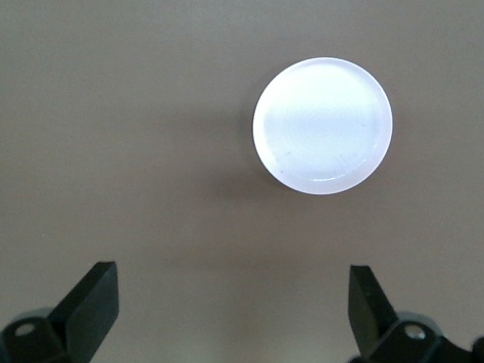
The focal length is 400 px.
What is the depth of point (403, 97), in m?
0.535
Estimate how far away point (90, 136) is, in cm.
54.7
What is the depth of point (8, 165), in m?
0.555
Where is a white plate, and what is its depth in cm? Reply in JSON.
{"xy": [323, 118], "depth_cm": 53.8}
